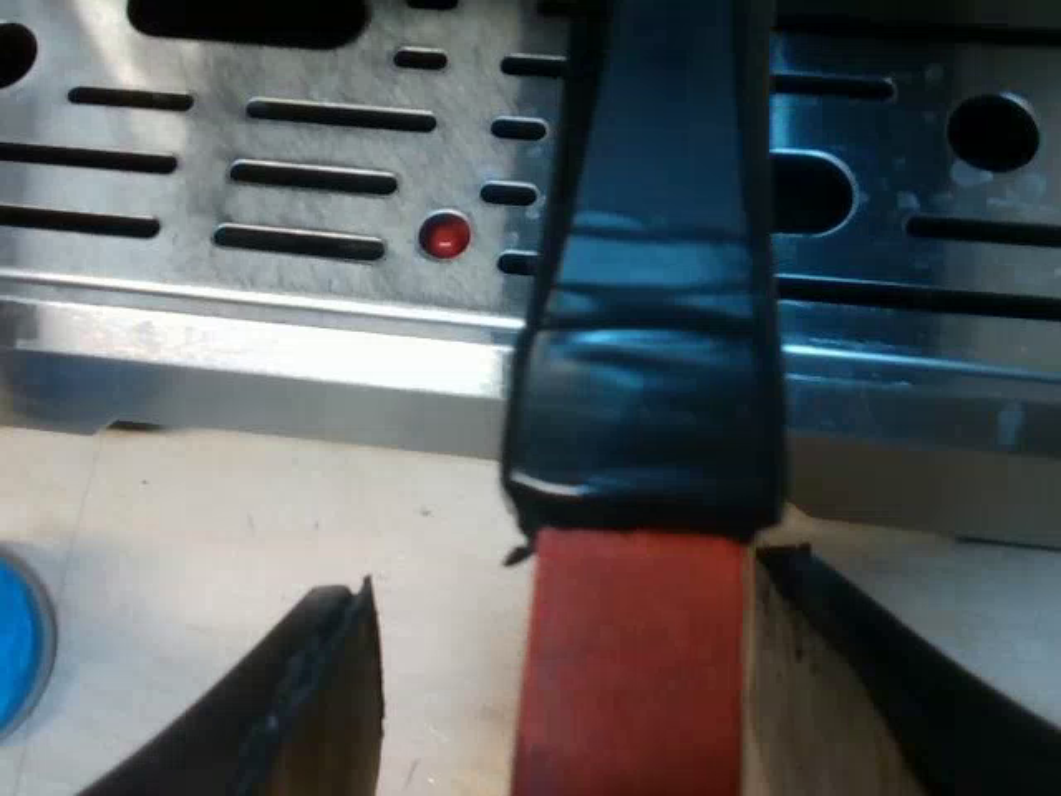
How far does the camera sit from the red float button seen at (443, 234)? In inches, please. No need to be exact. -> 9 in
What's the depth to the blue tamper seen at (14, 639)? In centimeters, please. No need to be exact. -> 24 cm
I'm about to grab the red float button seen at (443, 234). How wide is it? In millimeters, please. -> 11 mm
